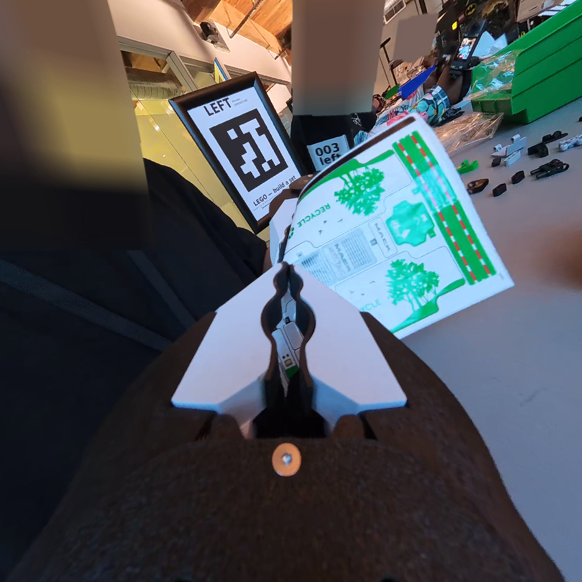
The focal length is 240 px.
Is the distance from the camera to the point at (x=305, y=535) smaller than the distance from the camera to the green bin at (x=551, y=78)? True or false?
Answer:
true
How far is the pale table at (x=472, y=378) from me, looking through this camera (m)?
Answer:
0.153m
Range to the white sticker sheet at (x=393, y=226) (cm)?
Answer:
13.3cm
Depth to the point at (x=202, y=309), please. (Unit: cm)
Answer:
27.1cm
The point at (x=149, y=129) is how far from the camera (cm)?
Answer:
303.2cm
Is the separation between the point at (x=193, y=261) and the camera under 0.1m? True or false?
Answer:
false
